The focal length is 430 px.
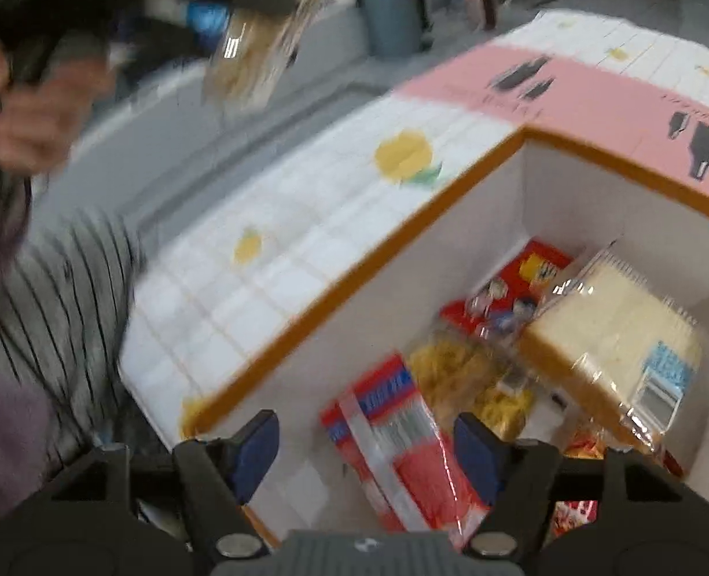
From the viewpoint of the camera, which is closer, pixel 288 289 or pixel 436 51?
pixel 288 289

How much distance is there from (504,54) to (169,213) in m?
1.150

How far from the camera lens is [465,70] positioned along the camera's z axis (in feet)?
2.052

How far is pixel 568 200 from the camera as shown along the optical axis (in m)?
0.273

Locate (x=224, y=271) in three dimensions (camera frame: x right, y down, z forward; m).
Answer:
(-0.127, -0.018, 0.413)

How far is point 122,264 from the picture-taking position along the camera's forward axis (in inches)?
16.82

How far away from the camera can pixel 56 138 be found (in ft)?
0.647

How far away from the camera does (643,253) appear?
0.245 m

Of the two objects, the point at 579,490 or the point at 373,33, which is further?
the point at 373,33

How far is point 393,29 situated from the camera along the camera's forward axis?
1.728 m

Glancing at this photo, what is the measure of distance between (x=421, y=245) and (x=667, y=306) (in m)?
0.174

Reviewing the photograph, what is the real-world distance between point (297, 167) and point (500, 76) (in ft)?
1.149

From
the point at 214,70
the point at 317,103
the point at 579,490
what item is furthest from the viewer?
the point at 317,103

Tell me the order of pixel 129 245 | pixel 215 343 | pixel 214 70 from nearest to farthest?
pixel 214 70
pixel 215 343
pixel 129 245

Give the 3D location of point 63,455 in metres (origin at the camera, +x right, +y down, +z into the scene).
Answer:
(-0.255, 0.140, 0.295)

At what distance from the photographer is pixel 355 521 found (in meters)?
0.232

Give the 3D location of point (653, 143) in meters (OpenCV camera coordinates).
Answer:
(0.352, -0.180, 0.409)

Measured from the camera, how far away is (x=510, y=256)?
32.2cm

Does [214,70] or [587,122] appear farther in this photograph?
[587,122]

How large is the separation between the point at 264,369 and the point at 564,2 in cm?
334.2

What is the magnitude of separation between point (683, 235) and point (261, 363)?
256 millimetres

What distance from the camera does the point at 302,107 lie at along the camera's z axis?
65.78 inches

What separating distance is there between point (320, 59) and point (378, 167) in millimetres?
1616
